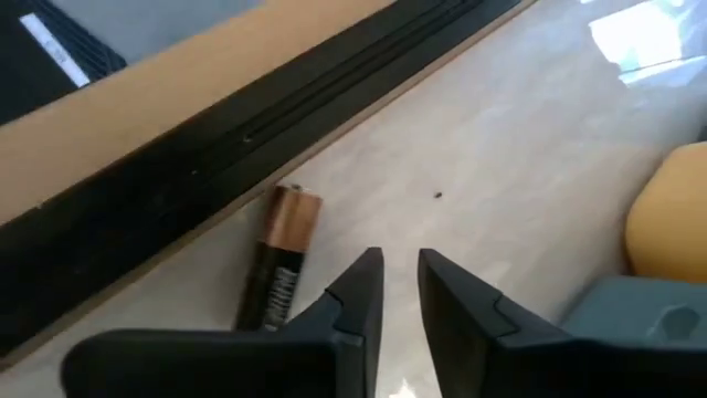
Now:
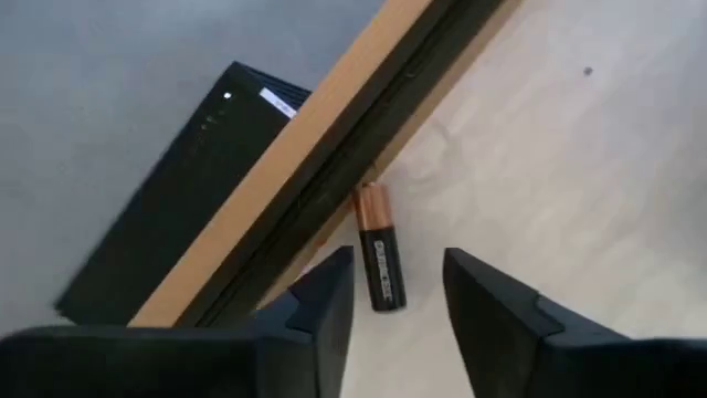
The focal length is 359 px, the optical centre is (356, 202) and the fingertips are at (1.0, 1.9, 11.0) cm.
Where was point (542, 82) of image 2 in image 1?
[396, 192]
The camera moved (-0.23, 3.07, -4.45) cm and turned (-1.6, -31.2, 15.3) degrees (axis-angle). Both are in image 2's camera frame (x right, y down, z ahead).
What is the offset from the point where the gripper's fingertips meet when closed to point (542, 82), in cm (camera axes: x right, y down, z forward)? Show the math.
In image 1: (396, 192)
Lens distortion: small
Without the rotation = (396, 192) rotated by (1.6, 31.2, -15.3) degrees = (622, 134)
Shift in x = 622 - 542 = 80 px
Pixels from centre = 622 - 356 = 266 px
Depth = (focal length · move right - pixels from centre · move ahead) / shift = (359 · (-0.23) - 266 · (-4.45)) / 80 = (-82.57 - (-1183.7)) / 80 = 1101.13 / 80 = 13.8 cm
Right of the camera = (x - centre x) · depth / focal length = (542 - 356) · 13.8 / 359 = 7.1 cm
Down from the camera = (y - centre y) · depth / focal length = (82 - 202) · 13.8 / 359 = -4.6 cm
From the fingertips = (right, down, depth) - fingertips = (7.1, -4.6, 13.8) - (1.0, 1.9, 11.0) = (6.1, -6.5, 2.8) cm
Would the fingertips close on that exact spot? no
